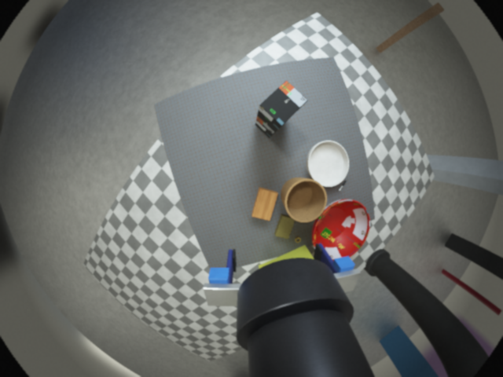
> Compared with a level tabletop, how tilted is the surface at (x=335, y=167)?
0 degrees
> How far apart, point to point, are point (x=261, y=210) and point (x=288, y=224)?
2.7 inches
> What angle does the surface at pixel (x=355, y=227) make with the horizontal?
56 degrees
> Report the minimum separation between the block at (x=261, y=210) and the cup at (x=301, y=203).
0.3 inches
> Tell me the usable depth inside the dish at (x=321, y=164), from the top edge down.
0.8 inches
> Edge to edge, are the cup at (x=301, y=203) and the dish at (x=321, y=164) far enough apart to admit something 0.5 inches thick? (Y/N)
N
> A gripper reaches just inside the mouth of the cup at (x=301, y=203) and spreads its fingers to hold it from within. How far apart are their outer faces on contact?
3.0 inches
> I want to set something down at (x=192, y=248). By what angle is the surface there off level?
0 degrees
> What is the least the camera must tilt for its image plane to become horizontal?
9 degrees
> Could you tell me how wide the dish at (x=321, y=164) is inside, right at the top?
3.8 inches
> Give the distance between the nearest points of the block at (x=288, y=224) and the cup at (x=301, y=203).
0.5 inches
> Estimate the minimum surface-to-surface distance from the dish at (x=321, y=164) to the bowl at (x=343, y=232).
1.3 inches
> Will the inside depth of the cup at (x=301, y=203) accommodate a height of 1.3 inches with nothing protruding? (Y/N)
Y
